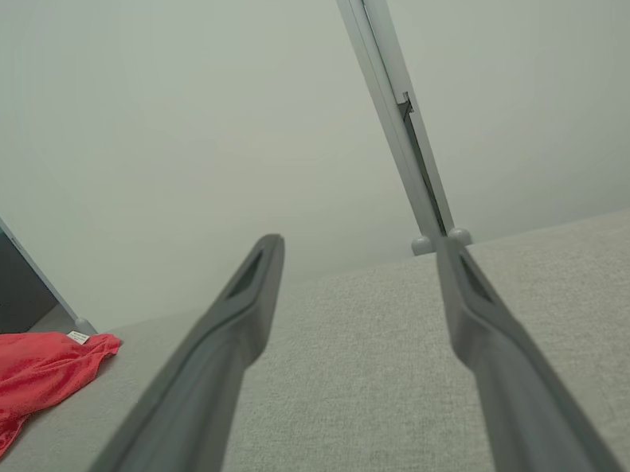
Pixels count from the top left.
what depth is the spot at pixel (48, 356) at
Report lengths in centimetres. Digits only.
50.2
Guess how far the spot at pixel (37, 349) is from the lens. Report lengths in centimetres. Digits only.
51.5
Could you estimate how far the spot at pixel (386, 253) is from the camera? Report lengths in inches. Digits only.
29.2
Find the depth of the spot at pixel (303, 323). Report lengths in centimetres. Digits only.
39.2
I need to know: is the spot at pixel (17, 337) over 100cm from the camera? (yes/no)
No.
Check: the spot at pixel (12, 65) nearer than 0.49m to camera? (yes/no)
No.
